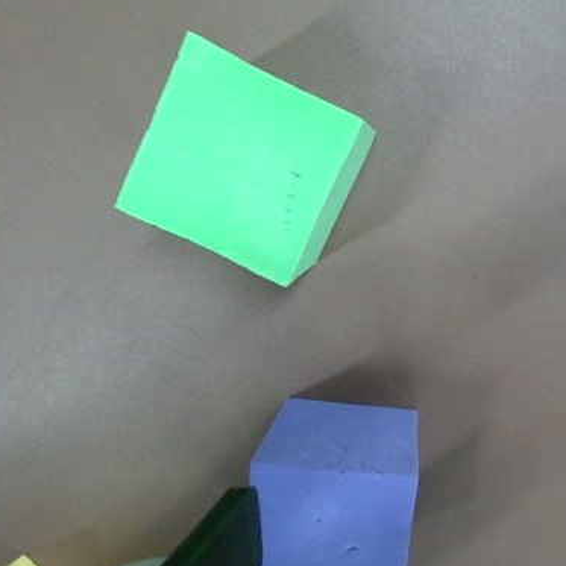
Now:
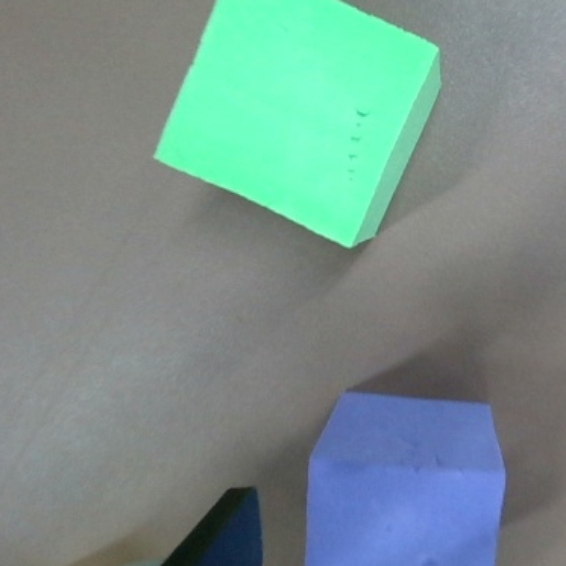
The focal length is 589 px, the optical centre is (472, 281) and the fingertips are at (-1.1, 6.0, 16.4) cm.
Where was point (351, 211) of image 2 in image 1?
[287, 256]
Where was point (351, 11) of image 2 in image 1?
[289, 87]
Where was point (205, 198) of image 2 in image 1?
[161, 233]
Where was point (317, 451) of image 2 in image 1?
[259, 454]
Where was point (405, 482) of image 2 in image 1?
[333, 482]
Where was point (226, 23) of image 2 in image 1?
[178, 95]
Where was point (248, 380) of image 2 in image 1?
[201, 386]
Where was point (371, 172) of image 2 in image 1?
[304, 224]
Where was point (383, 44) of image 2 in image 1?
[316, 116]
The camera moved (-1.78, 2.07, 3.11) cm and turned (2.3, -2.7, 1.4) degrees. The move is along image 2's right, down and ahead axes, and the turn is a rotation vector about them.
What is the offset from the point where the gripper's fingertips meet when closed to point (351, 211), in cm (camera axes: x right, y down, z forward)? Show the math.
Same point in image 1: (287, 256)
Lens distortion: small
Without the rotation = (287, 256) rotated by (-2.3, 2.7, -1.4) degrees = (317, 284)
Parallax in y = 284 - 211 = 73 px
Pixels from centre = 284 - 281 = 3 px
Depth = (focal length × move down - pixels from centre × move ahead) / parallax = (589 × 2.07 - 3 × 3.11) / 73 = (1219.23 - 9.33) / 73 = 1209.9 / 73 = 16.6 cm
Right of the camera = (x - centre x) × depth / focal length = (351 - 472) × 16.6 / 589 = -3.4 cm
Down from the camera = (y - centre y) × depth / focal length = (211 - 281) × 16.6 / 589 = -2.0 cm
From the fingertips = (right, down, depth) - fingertips = (-3.4, -2.0, 16.6) - (-1.1, 6.0, 16.4) = (-2.3, -8.0, 0.2) cm
Would closing now pinch that exact spot? no
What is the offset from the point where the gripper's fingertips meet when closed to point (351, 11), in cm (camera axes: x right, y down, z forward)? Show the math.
Same point in image 1: (289, 87)
Lens distortion: small
Without the rotation = (289, 87) rotated by (-2.3, 2.7, -1.4) degrees = (317, 119)
Parallax in y = 119 - 11 = 108 px
Pixels from centre = 119 - 281 = -162 px
Depth = (focal length × move down - pixels from centre × move ahead) / parallax = (589 × 2.07 - (-162) × 3.11) / 108 = (1219.23 - (-503.82)) / 108 = 1723.05 / 108 = 16.0 cm
Right of the camera = (x - centre x) × depth / focal length = (351 - 472) × 16.0 / 589 = -3.3 cm
Down from the camera = (y - centre y) × depth / focal length = (11 - 281) × 16.0 / 589 = -7.3 cm
From the fingertips = (right, down, depth) - fingertips = (-3.3, -7.3, 16.0) - (-1.1, 6.0, 16.4) = (-2.2, -13.3, -0.4) cm
Would closing now pinch that exact spot? no
